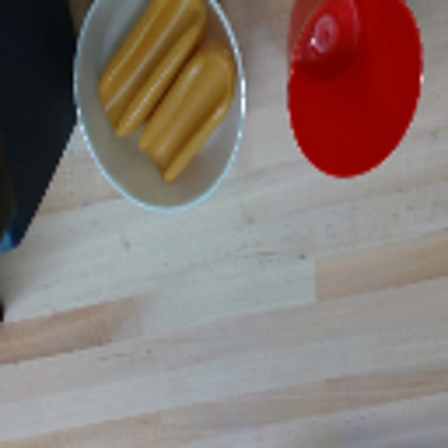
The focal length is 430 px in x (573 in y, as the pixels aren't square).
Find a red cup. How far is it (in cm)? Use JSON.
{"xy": [358, 64], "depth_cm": 30.4}
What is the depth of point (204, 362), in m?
0.427
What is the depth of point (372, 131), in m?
0.268
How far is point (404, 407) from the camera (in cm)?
45.0
